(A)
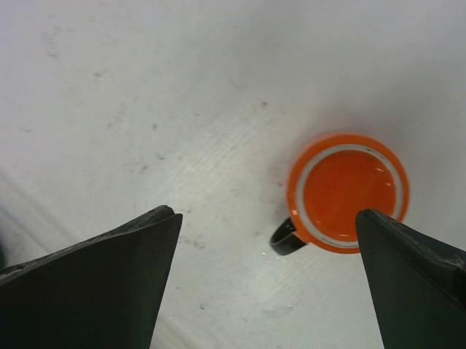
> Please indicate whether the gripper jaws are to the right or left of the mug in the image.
left
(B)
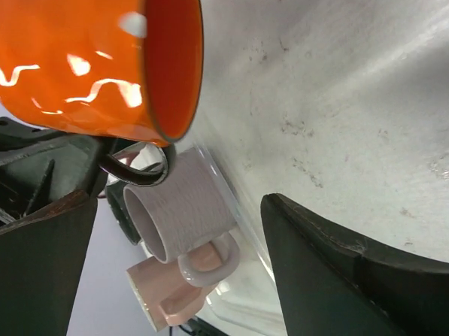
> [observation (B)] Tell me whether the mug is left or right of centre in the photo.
left
